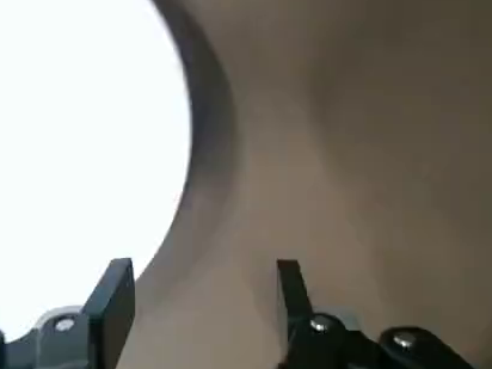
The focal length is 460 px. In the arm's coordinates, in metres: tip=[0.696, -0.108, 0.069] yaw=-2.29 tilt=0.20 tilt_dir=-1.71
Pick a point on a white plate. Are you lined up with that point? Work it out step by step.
White plate: at (16, 115)
Where the gripper would land: (193, 235)
Gap right in the picture ≈ -0.075 m
Gap up in the picture ≈ 0.055 m
Picture right, in the arm's axes = (cos(yaw), sin(yaw)) = (cos(-2.29), sin(-2.29)) = (-0.659, -0.752)
Picture up, in the arm's axes = (-sin(yaw), cos(yaw)) = (0.752, -0.659)
Move = gap right · picture right + gap up · picture up = -0.075 · (-0.659, -0.752) + 0.055 · (0.752, -0.659) = (0.091, 0.020) m
New position = tip + move = (0.696, -0.108) + (0.091, 0.020) = (0.787, -0.088) m
Length of the move = √(0.091² + 0.020²) = 0.093 m
Lined up (within 0.02 m)? 0.093 ≥ 0.02, so no
